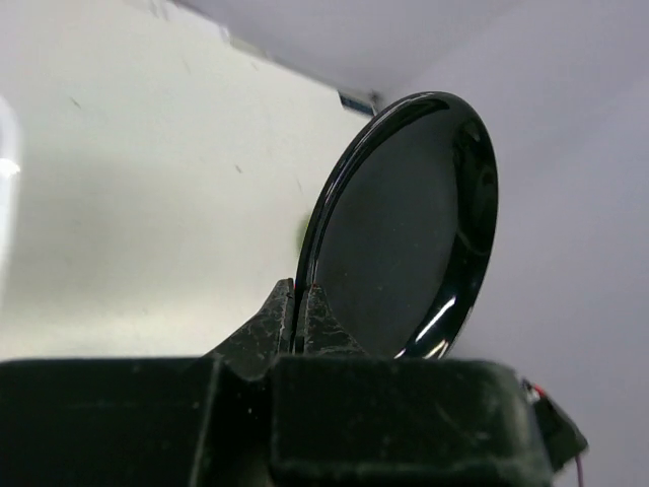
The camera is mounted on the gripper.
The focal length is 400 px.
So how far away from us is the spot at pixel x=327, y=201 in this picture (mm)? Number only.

141

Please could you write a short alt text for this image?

A robot gripper holds a shiny black plate by its rim above a pale surface.

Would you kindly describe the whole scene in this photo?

A dark gripper at the bottom of the view is pinching the rim of a glossy black plate, which is tilted up on its edge. Behind it is a pale, blurry surface with a few small dark marks, and a plain greyish-lavender area fills the right side. Part of a white object is just visible at the left edge.

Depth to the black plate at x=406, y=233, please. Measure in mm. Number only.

211

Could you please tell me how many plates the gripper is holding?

Just one.

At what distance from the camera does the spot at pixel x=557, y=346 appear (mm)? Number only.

668

